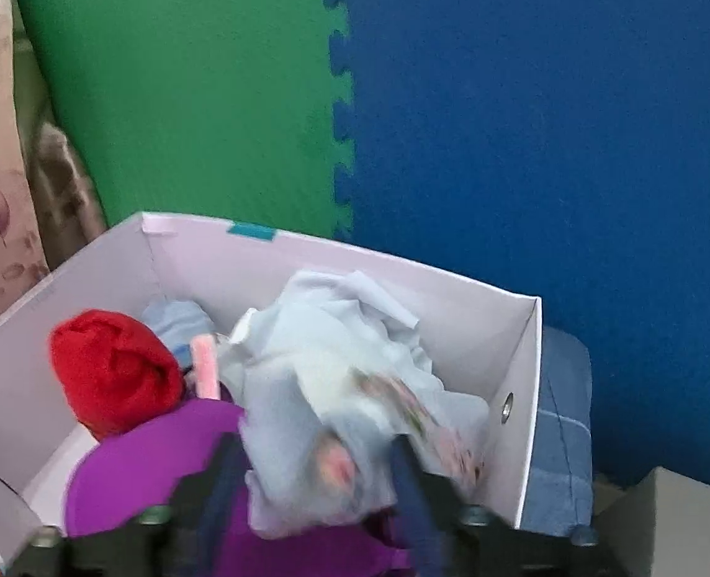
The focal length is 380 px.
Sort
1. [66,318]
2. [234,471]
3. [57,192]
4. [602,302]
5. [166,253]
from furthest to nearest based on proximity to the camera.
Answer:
[57,192], [602,302], [166,253], [66,318], [234,471]

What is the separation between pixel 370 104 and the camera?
33.9 centimetres

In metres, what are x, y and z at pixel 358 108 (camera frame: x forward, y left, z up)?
(0.348, -0.007, 0.178)

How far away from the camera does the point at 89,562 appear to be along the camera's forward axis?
5.0 cm

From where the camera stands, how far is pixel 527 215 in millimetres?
327

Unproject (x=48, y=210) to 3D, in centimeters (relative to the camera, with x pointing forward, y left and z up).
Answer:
(55.6, 58.6, 17.8)

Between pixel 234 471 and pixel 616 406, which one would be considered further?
pixel 616 406

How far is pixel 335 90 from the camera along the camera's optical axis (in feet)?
1.13

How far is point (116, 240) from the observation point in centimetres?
24.5

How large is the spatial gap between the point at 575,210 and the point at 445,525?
316mm

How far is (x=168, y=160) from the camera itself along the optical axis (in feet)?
1.60

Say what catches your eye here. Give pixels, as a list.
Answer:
- grey block (706, 544)
- pale floral underwear (296, 438)

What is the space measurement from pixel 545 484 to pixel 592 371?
0.20 m

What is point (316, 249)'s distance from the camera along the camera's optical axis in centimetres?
23.8

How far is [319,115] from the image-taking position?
1.213 ft

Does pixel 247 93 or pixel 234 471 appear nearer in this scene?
pixel 234 471

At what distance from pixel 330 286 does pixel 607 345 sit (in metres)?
0.32

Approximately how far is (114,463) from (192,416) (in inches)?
1.74
